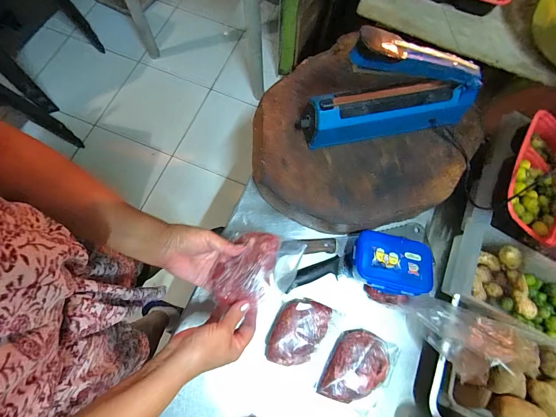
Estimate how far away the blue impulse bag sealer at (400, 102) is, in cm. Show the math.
Endpoints: (300, 115), (481, 83)
Actual size ≈ 29.8 cm
Size in the image = √((481 - 300)² + (115 - 83)²) = 184 px
Focal length ≈ 300 px
Depth = focal length × actual size / size in the image = 300 × 29.8 / 184 = 48.6 cm
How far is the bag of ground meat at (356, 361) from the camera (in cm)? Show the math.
Endpoints: (371, 332), (340, 402)
Actual size ≈ 13.7 cm
Size in the image = √((371 - 340)² + (402 - 332)²) = 77 px
Depth = focal length × actual size / size in the image = 300 × 13.7 / 77 = 53.4 cm
